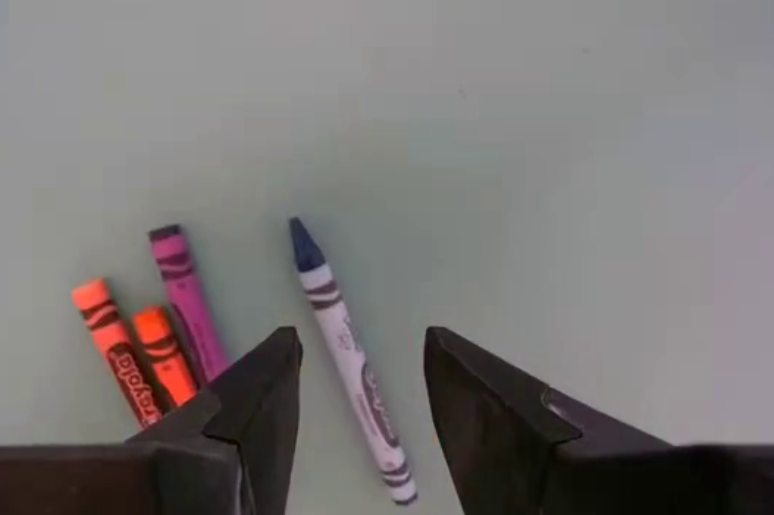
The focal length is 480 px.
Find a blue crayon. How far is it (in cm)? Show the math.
Position in the image: (345, 360)
Edges: (291, 217), (410, 502)
Apparent span = sqrt((410 - 291)^2 + (502 - 217)^2) = 309 px
True span: about 8.9 cm
Depth = focal length * true span / apparent span = 480 * 8.9 / 309 = 13.8 cm
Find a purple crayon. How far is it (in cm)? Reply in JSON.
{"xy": [185, 298], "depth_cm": 12.0}
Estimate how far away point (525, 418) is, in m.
0.065
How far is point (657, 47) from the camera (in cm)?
12.4
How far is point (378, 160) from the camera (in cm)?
12.2
